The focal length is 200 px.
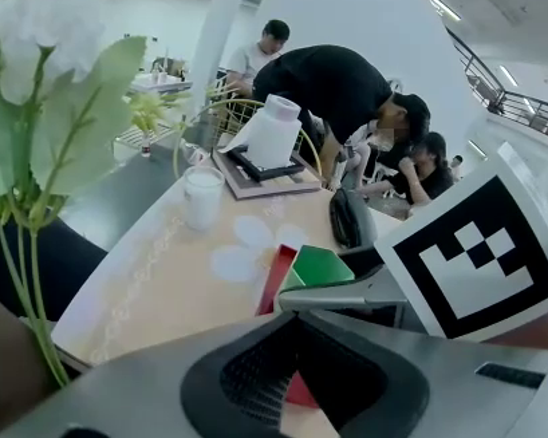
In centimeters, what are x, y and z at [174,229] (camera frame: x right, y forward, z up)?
(-14.2, 27.7, -1.6)

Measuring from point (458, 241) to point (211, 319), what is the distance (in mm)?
228

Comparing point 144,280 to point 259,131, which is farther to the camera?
point 259,131

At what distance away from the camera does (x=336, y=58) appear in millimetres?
691

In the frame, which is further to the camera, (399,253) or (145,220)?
(145,220)

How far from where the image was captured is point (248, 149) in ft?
1.30

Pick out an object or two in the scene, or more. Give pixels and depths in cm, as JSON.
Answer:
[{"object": "cup", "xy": [202, 200], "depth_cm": 26.0}]

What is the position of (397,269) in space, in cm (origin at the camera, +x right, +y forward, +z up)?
(5.6, 8.2, -2.4)

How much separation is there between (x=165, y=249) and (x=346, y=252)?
0.22m

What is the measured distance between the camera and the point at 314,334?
86mm

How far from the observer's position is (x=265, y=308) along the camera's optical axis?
229 mm

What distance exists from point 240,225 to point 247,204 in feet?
0.19

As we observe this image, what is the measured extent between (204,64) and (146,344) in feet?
7.73

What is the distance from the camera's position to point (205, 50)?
1.61 m

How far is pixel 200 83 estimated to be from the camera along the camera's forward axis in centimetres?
182.9

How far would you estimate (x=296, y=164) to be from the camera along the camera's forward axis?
0.46 m

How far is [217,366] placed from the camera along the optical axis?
2.32 inches

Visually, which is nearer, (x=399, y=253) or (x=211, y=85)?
(x=399, y=253)
